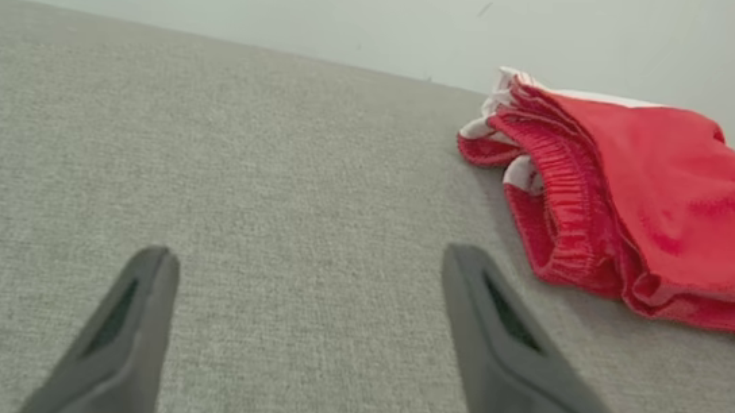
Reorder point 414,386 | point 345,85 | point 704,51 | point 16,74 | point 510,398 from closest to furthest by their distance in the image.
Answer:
point 510,398, point 414,386, point 16,74, point 345,85, point 704,51

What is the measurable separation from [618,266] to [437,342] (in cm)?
8.0

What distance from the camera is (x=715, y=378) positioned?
250 mm

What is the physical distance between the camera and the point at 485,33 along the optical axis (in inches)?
25.72

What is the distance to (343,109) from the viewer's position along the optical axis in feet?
1.093

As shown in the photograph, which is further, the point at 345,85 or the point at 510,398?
the point at 345,85

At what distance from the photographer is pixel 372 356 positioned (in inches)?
8.36

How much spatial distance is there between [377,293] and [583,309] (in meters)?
0.080

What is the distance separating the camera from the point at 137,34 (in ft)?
1.124

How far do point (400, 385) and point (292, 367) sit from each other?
1.34 inches

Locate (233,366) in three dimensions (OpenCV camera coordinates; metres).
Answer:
(-0.039, 0.047, 0.193)

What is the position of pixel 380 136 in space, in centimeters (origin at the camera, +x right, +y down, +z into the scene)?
(0.6, -3.5, 32.2)

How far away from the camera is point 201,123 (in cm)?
28.6

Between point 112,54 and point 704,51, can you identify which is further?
point 704,51

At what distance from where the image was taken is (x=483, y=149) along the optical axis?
0.325 m

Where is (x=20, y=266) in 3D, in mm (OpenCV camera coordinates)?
(-108, 19, 196)

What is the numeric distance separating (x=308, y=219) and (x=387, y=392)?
76 mm

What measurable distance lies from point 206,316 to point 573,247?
13.8 centimetres

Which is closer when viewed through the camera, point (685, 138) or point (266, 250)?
point (266, 250)

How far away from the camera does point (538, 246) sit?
281mm

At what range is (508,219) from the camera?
29.5cm

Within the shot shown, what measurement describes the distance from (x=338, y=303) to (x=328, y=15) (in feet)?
1.474

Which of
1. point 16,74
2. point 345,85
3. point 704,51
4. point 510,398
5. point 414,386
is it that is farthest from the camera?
point 704,51
